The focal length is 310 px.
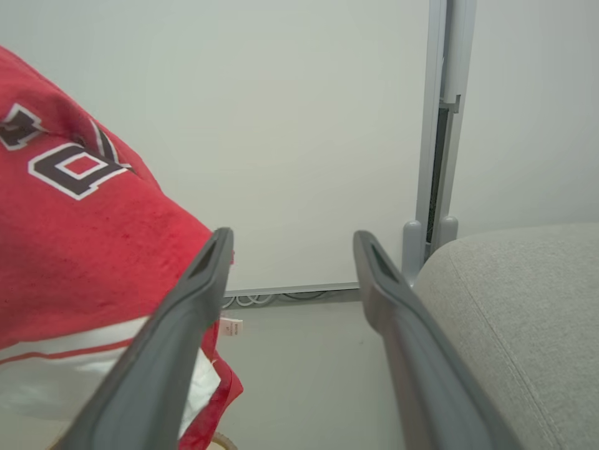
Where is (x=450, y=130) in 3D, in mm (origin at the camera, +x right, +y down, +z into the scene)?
(300, -188, 605)

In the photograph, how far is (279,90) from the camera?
568mm

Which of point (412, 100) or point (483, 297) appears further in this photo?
point (412, 100)

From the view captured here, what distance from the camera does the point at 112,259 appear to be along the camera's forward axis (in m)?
0.131

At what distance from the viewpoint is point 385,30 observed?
1.716ft

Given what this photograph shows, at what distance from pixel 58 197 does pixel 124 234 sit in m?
0.030

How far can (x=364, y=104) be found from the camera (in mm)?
579

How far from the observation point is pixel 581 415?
0.201 metres

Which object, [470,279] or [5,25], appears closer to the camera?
[470,279]

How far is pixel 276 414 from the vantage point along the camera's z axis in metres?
0.572

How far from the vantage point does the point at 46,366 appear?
0.411ft

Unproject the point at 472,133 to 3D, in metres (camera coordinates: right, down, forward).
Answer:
(0.347, -0.184, 0.608)

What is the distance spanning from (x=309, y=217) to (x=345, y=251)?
126 mm

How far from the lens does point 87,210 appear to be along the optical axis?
0.130 metres

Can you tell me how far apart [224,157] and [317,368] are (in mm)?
488

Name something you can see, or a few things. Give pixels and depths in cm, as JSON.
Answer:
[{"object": "hanging garment", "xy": [23, 250], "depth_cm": 11.4}]

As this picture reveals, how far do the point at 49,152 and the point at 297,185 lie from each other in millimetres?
538

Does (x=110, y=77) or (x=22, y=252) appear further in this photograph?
(x=110, y=77)
